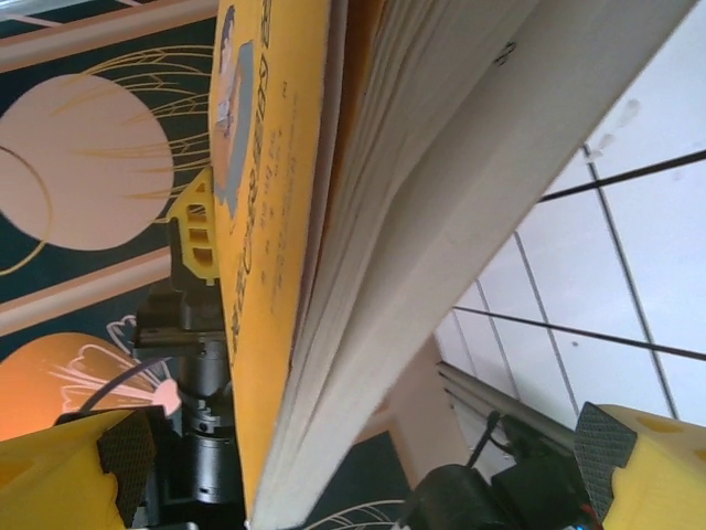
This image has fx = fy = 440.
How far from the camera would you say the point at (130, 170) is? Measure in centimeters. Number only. 64
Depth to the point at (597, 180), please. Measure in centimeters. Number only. 25
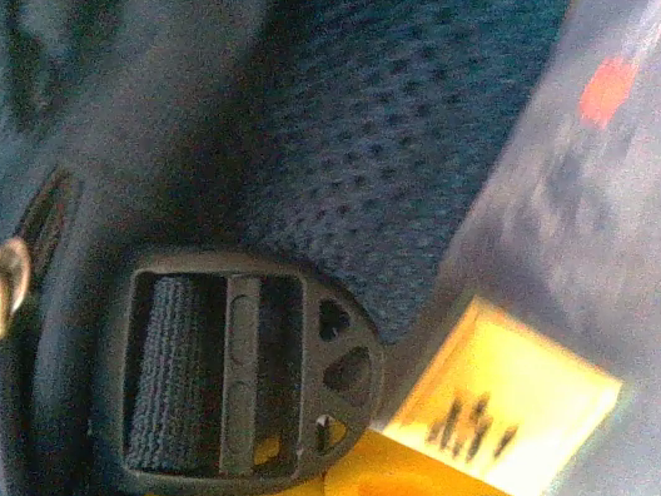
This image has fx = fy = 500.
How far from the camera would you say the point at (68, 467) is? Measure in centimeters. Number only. 7
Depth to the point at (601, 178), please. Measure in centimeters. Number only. 8
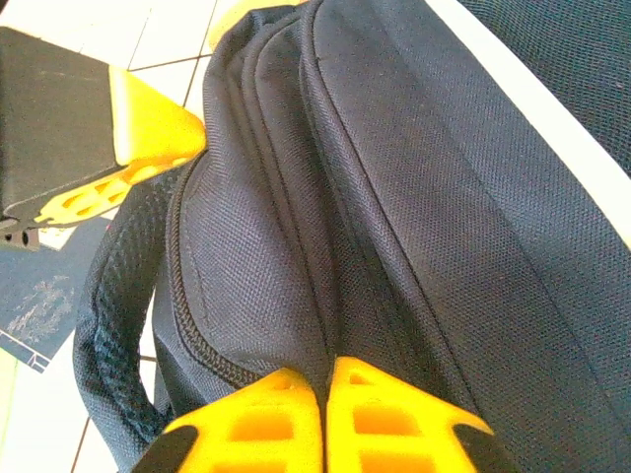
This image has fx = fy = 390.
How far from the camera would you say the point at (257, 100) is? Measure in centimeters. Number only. 12
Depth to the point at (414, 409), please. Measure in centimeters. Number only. 7
